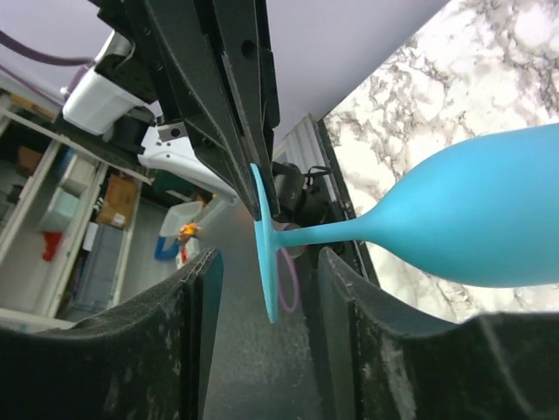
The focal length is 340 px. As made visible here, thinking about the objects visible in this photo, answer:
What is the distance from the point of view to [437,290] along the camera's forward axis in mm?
429

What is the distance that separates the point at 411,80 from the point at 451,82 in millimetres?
83

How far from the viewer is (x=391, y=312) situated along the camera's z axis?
0.253 feet

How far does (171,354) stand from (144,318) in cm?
1.3

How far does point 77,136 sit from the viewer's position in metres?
0.471

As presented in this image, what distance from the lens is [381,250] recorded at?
51.7 cm

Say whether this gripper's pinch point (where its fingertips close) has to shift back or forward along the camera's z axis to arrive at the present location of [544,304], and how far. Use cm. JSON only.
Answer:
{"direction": "forward", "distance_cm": 19.2}

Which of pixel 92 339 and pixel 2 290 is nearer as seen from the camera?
pixel 92 339

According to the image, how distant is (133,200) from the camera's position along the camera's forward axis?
2.545m

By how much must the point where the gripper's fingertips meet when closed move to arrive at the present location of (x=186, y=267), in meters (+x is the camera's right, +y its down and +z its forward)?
(-0.027, -0.001, -0.031)

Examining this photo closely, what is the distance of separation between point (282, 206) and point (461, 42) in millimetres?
400

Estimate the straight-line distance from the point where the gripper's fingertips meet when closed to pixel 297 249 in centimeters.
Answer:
51.5

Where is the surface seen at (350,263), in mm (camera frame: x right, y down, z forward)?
(110, 82, 549)

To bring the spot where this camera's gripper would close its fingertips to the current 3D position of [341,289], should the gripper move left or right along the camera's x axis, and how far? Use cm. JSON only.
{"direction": "right", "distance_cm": 2.2}

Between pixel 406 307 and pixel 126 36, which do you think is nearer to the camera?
pixel 406 307

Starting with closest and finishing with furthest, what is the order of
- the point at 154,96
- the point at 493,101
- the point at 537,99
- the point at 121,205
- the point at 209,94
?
1. the point at 209,94
2. the point at 154,96
3. the point at 537,99
4. the point at 493,101
5. the point at 121,205

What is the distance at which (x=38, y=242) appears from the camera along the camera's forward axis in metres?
2.253

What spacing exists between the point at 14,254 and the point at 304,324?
2.291 meters

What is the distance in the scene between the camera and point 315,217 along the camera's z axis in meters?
0.614

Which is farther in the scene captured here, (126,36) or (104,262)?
(104,262)

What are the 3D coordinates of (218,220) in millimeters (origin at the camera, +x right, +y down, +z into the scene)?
(-177, 21, 960)

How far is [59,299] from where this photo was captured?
186.4 centimetres

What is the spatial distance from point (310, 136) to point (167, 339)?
2.429ft

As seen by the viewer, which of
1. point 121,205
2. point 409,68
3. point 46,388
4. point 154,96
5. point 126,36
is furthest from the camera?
point 121,205

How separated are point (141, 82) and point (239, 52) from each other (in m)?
0.190

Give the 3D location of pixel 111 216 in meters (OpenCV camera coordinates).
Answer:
(-1.165, 0.028, 2.322)

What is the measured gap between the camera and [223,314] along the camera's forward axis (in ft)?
2.506
